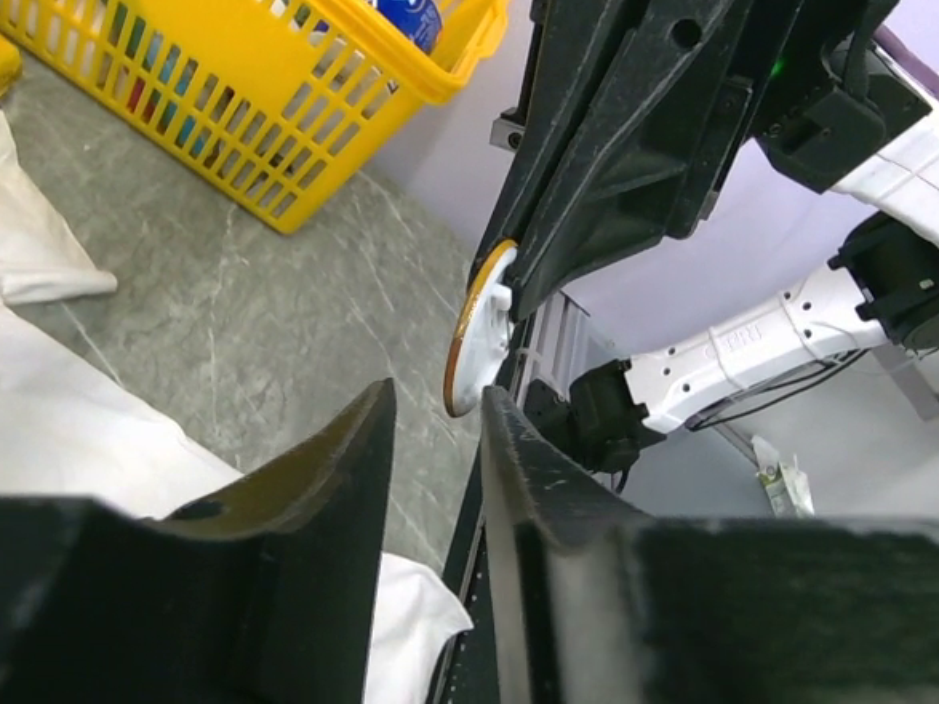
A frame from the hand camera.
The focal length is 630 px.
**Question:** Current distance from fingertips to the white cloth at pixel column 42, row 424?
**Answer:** 343mm.

